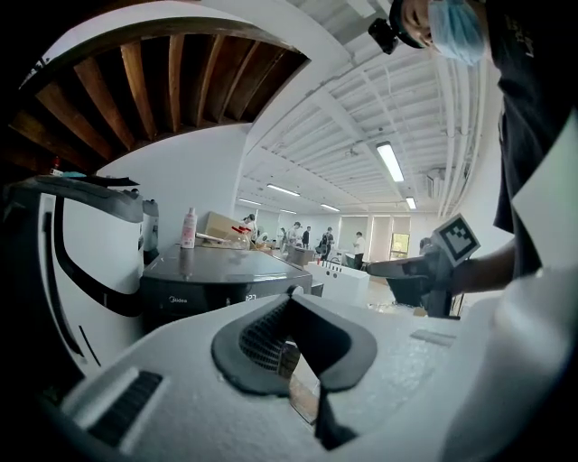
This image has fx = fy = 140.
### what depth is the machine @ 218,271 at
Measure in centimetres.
Roughly 42.6 centimetres.

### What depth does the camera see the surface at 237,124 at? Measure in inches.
That's 62.4 inches.

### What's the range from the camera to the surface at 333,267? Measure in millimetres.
I'd say 3250 millimetres.

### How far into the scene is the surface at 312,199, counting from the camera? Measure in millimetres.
Roughly 4996 millimetres from the viewpoint.

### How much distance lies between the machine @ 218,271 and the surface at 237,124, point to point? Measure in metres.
Approximately 2.049 metres.

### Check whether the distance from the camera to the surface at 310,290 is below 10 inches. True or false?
False.

